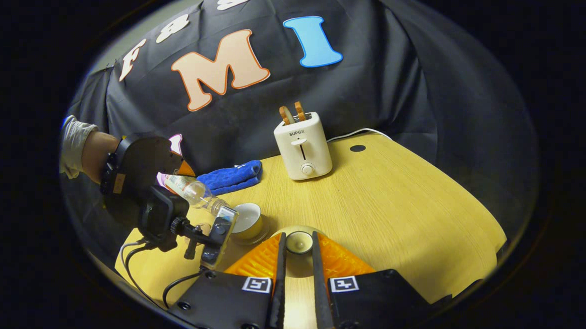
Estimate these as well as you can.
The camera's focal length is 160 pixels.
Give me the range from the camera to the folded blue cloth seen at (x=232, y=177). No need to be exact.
Looks like 513mm.

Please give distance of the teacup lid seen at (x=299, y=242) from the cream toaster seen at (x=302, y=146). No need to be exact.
Looks like 277mm.

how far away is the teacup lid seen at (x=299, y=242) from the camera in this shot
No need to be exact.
127mm.

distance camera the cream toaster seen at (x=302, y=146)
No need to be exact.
Around 372mm.

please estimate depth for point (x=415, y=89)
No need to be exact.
About 433mm from the camera.

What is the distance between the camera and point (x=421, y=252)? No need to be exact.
129mm or so.

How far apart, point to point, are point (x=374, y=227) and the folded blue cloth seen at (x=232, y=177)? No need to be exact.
Around 455mm, point to point.

